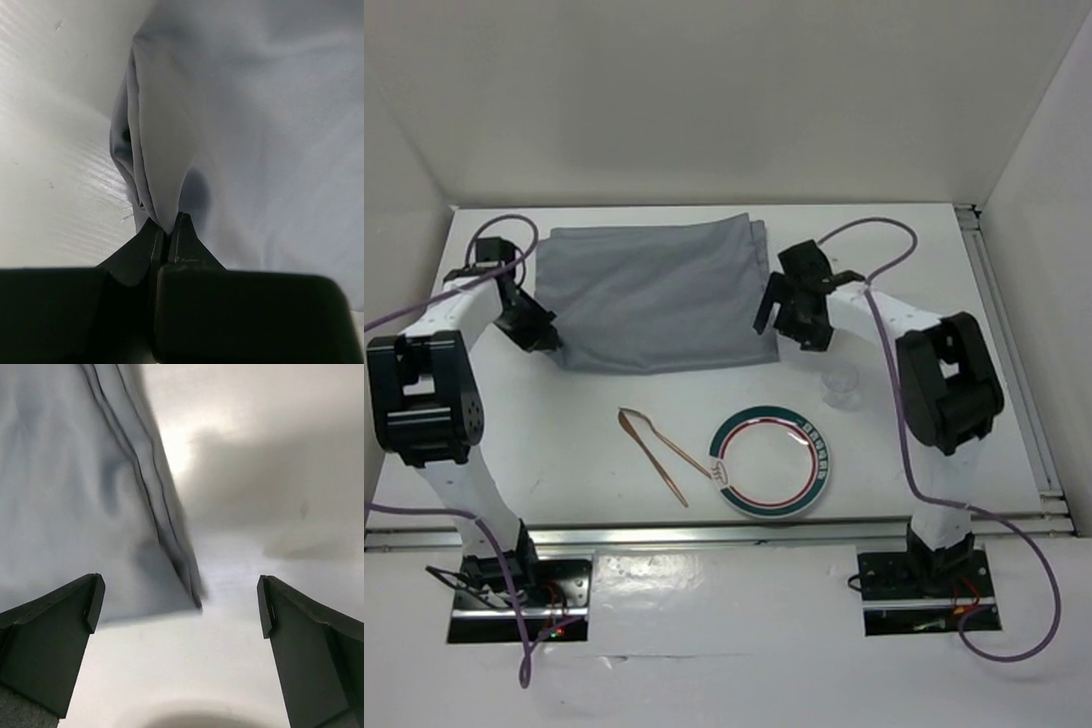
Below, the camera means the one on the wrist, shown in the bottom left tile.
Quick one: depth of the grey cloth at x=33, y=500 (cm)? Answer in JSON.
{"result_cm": 19.5}
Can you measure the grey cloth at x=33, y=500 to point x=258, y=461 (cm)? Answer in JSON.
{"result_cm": 14.4}
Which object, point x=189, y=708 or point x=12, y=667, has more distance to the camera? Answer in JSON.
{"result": "point x=189, y=708"}
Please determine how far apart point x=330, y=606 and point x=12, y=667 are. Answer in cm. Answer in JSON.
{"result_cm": 15.2}
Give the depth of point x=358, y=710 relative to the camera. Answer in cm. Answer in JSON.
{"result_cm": 6.5}
